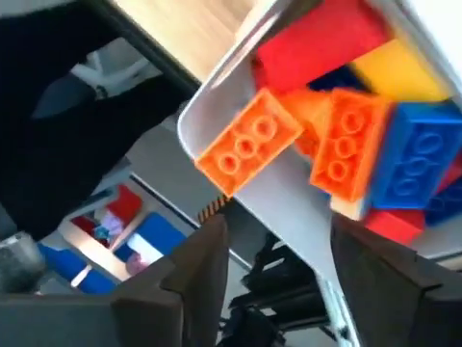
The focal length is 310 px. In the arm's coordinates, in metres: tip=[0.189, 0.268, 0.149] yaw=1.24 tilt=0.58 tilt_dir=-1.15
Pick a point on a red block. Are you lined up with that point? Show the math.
Red block: pixel (341, 30)
Where the gripper would land: (352, 99)
Error right in the picture ≈ -0.010 m
Error up in the picture ≈ 0.040 m
Picture right, in the arm's axes = (cos(yaw), sin(yaw)) = (cos(1.24), sin(1.24)) = (0.325, 0.946)
Picture up, in the arm's axes = (-sin(yaw), cos(yaw)) = (-0.946, 0.325)
Move = error right × picture right + error up × picture up = -0.010 × (0.325, 0.946) + 0.040 × (-0.946, 0.325) = (-0.041, 0.004) m
Target = tip + move = (0.189, 0.268) + (-0.041, 0.004) = (0.148, 0.272) m
Length of the move = √((-0.041)² + 0.004²) = 0.041 m
Lined up (within 0.02 m)? 0.041 ≥ 0.02, so no
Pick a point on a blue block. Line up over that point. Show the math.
Blue block: pixel (428, 130)
Where the gripper would land: (352, 99)
Error right in the picture ≈ 0.042 m
Error up in the picture ≈ -0.005 m
Picture right, in the arm's axes = (cos(yaw), sin(yaw)) = (cos(1.24), sin(1.24)) = (0.325, 0.946)
Picture up, in the arm's axes = (-sin(yaw), cos(yaw)) = (-0.946, 0.325)
Move = error right × picture right + error up × picture up = 0.042 × (0.325, 0.946) + (-0.005) × (-0.946, 0.325) = (0.018, 0.038) m
Target = tip + move = (0.189, 0.268) + (0.018, 0.038) = (0.207, 0.306) m
Length of the move = √(0.018² + 0.038²) = 0.042 m
Lined up to begin with (within 0.02 m)? 0.042 ≥ 0.02, so no
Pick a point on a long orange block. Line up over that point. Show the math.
Long orange block: pixel (262, 131)
Where the gripper would land: (352, 99)
Error right in the picture ≈ -0.043 m
Error up in the picture ≈ -0.019 m
Picture right, in the arm's axes = (cos(yaw), sin(yaw)) = (cos(1.24), sin(1.24)) = (0.325, 0.946)
Picture up, in the arm's axes = (-sin(yaw), cos(yaw)) = (-0.946, 0.325)
Move = error right × picture right + error up × picture up = -0.043 × (0.325, 0.946) + (-0.019) × (-0.946, 0.325) = (0.004, -0.047) m
Target = tip + move = (0.189, 0.268) + (0.004, -0.047) = (0.193, 0.221) m
Length of the move = √(0.004² + (-0.047)²) = 0.047 m
Lined up to begin with (within 0.02 m)? 0.047 ≥ 0.02, so no
